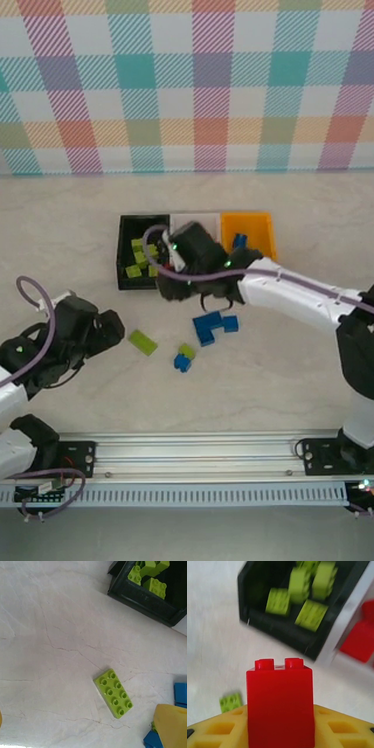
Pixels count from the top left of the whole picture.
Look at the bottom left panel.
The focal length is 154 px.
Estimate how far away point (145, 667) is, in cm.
24.6
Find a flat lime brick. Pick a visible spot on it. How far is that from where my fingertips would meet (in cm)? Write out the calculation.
Where the fingertips would meet: at (77, 712), depth ≈ 9.3 cm
Flat lime brick: at (113, 693), depth ≈ 21.0 cm
Forward = object depth - fingertip depth = 21.0 - 9.3 = 11.7 cm
Right of the fingertips ≈ 5.1 cm
Down from the fingertips ≈ 1.8 cm
Straight-line distance = √(forward² + right² + down²) = √(11.7² + 5.1² + 1.8²) = 12.9 cm
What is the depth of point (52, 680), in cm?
19.5
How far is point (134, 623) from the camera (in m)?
0.249
